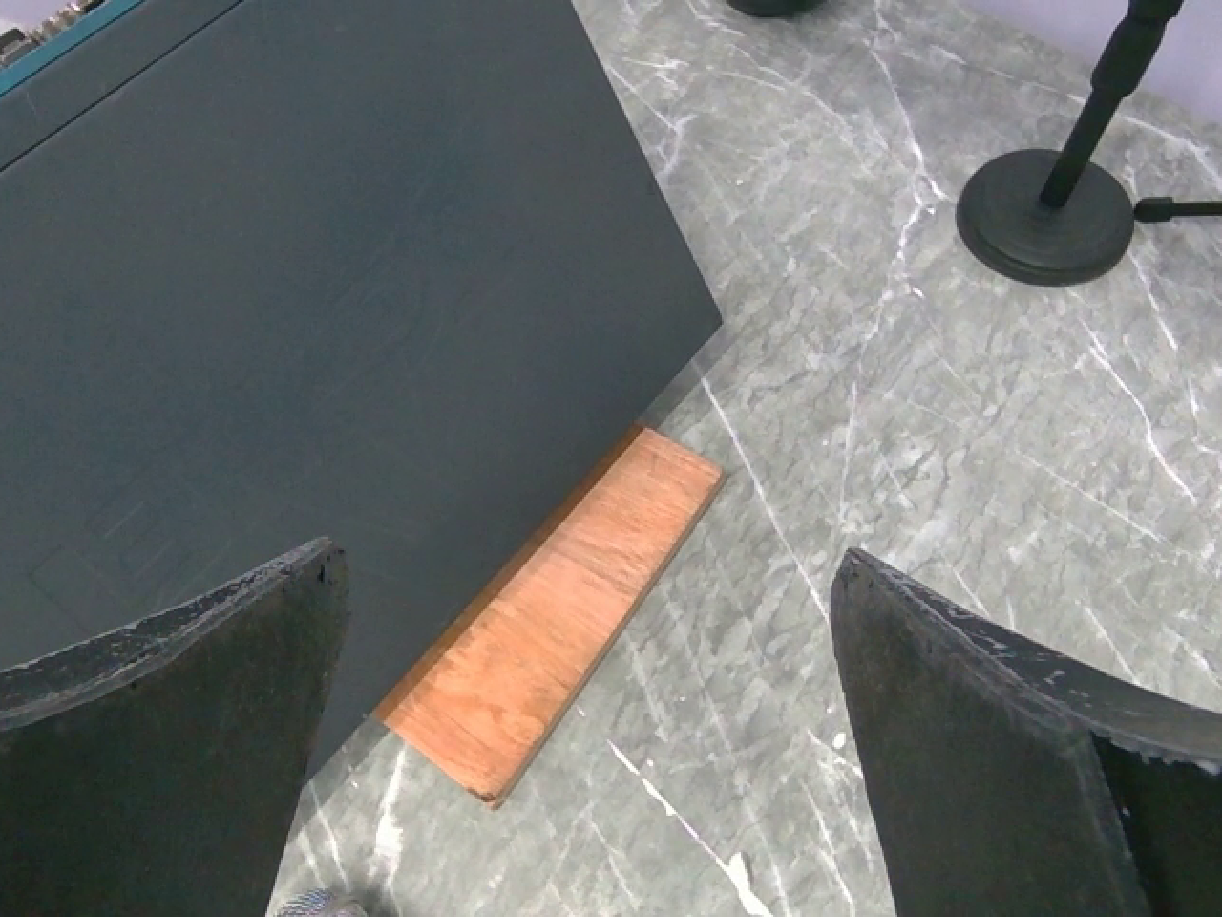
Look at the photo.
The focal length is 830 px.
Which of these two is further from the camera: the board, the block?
The block
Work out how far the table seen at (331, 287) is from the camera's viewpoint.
0.344 m
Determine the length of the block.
0.218 m
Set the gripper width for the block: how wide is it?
0.070 m
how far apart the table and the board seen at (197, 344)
0.057 m
